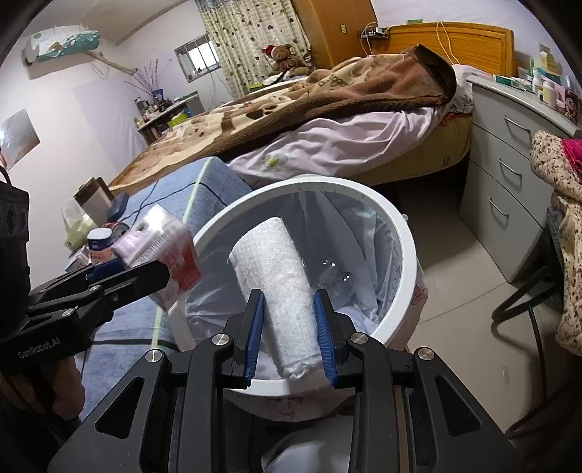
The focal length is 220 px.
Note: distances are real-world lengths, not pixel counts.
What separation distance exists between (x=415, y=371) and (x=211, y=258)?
0.822ft

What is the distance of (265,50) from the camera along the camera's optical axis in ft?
6.060

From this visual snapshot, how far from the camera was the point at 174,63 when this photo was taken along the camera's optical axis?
5.953 feet

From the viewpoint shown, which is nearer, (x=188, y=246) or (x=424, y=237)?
(x=188, y=246)

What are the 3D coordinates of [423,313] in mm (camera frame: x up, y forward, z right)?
(-219, 563, 422)

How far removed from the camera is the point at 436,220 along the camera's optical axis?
0.755m

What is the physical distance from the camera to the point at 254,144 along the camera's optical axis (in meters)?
0.583

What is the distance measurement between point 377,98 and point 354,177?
0.267 meters

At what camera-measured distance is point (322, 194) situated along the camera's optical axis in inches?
10.42

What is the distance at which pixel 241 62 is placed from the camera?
191.2 centimetres

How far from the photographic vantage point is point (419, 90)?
476 millimetres

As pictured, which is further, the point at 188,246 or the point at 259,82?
the point at 259,82

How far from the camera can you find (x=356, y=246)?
0.922 ft

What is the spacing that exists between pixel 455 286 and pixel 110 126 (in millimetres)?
2832

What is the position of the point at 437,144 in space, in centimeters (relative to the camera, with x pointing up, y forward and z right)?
(30.2, 53.1, 47.3)

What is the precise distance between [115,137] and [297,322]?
2525mm

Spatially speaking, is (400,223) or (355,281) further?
(355,281)
